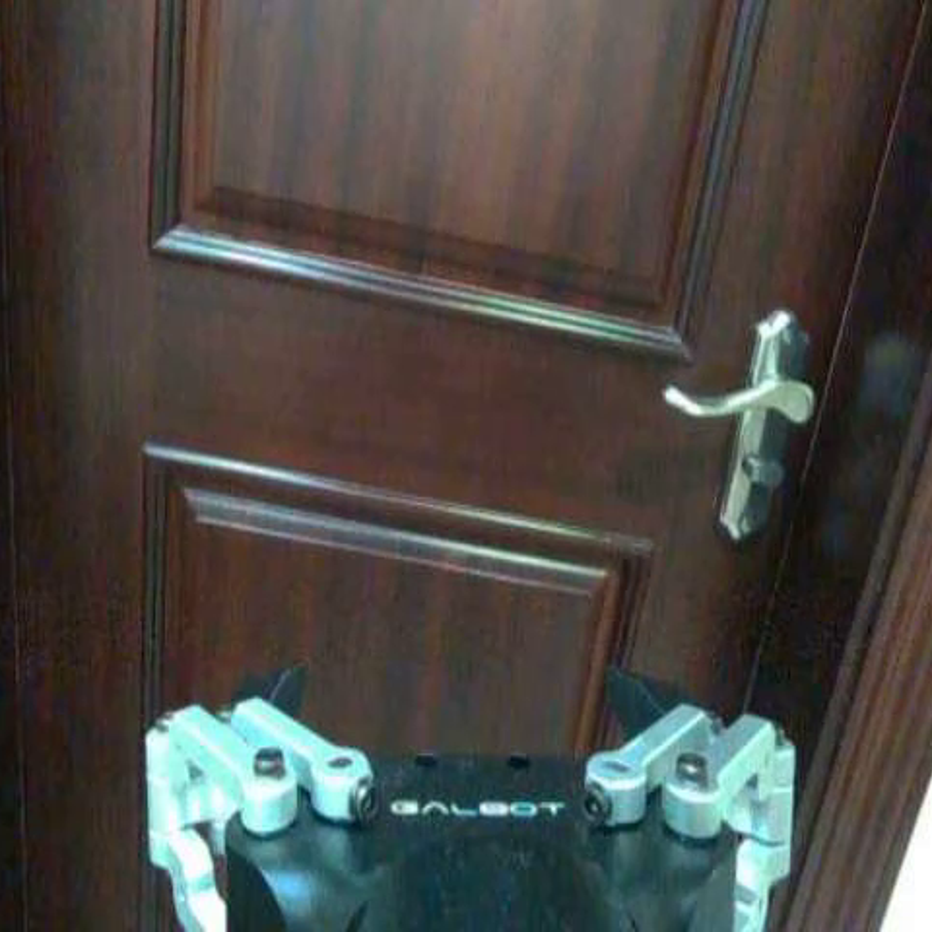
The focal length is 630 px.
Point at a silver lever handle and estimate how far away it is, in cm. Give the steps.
Position in the image: (787, 397)
Edges: (664, 392), (814, 403)
Span in the image = sqrt((814 - 664)^2 + (403 - 392)^2) = 150 px
Real span ≈ 11.8 cm
Depth = focal length * real span / span in the image = 630 * 11.8 / 150 = 49.6 cm
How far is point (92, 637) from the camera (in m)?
0.59
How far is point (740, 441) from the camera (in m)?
0.54
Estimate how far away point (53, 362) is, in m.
0.53
